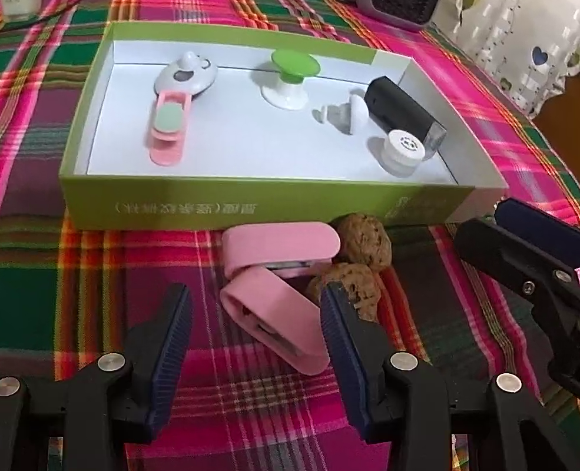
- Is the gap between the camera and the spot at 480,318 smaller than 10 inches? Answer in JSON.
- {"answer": true}
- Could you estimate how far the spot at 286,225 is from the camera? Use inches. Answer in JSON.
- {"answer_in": 5.9}
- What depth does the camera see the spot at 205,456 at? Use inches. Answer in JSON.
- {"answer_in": 4.3}
